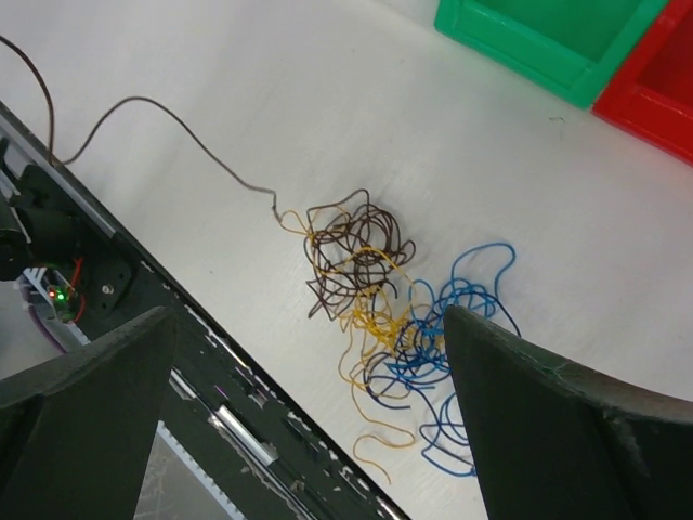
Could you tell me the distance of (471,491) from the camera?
0.368 meters

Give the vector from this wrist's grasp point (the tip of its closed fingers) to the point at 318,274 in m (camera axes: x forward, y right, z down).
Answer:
(0.254, -0.012, -0.005)

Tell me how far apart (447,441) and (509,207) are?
186 millimetres

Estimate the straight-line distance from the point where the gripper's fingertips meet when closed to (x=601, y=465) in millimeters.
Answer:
93

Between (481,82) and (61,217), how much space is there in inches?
16.49

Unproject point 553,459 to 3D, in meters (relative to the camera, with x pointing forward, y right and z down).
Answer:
(0.085, 0.036, 0.035)

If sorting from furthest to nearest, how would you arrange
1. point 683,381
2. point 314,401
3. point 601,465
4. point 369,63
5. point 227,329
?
point 227,329 → point 314,401 → point 369,63 → point 683,381 → point 601,465

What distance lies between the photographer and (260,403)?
425mm

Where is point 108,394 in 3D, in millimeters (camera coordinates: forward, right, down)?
(97, -52, 29)

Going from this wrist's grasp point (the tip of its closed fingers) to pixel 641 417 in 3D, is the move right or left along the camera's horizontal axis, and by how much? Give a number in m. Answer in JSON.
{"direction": "right", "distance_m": 0.052}

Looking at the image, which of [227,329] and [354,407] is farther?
[227,329]

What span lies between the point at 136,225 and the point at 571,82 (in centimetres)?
40.0

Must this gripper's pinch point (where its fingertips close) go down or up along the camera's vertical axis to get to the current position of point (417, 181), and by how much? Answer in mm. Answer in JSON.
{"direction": "up", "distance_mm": 79}

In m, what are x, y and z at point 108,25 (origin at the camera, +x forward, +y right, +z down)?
(0.473, -0.250, -0.247)

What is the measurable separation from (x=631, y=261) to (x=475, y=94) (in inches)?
6.31

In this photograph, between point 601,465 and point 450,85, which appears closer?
point 601,465

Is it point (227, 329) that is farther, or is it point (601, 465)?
point (227, 329)

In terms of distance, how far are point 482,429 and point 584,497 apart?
4.3 centimetres

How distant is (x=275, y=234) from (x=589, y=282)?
248 millimetres

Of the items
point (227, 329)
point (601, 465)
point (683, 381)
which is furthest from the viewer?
point (227, 329)

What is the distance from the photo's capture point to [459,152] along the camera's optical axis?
364mm

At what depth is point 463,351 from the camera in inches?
5.19

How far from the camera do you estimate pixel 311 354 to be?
40.9 centimetres

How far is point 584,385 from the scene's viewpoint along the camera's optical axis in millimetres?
87

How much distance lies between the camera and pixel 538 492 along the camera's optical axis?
9.0 cm

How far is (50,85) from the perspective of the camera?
50.2cm

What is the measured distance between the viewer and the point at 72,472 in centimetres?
8.2
